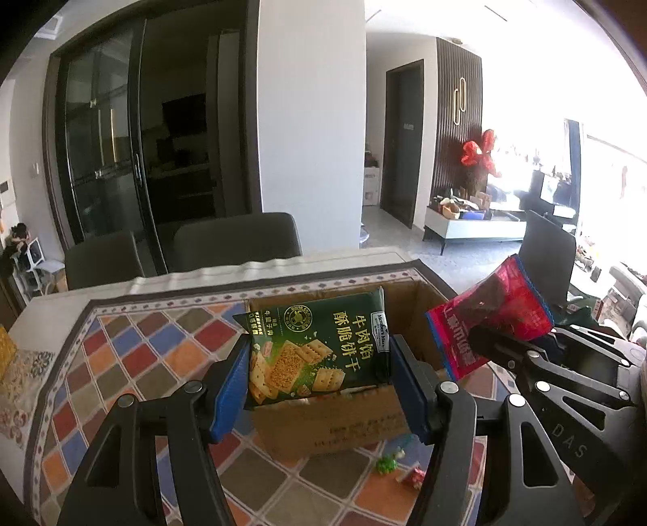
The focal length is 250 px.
Please tell me the depth of the green cracker packet at 318,350 as seen from the camera.
Answer: 0.112 m.
Which has the larger distance to the camera, the red bag at 489,316 or the open cardboard box at 336,421?
Answer: The open cardboard box.
Can you tell if the spot at 112,234 is more than 0.29 m away from the camera?
Answer: Yes.
Does the spot at 414,136 lie beyond 1.2 m of the camera?
Answer: Yes.
